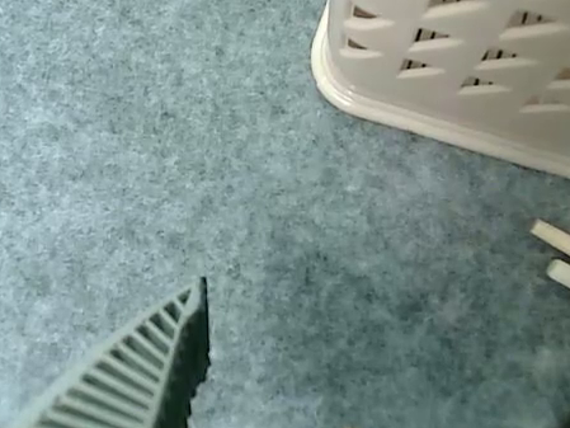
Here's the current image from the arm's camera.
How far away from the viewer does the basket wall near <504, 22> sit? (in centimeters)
approx. 10.8 centimeters

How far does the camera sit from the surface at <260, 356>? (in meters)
approx. 0.155 meters

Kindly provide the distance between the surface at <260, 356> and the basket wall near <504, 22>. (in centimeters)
approx. 10.0 centimeters

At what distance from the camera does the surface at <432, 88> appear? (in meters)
approx. 0.141 meters

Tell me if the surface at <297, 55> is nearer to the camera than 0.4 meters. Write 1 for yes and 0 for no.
1

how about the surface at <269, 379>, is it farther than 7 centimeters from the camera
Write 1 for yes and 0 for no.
1

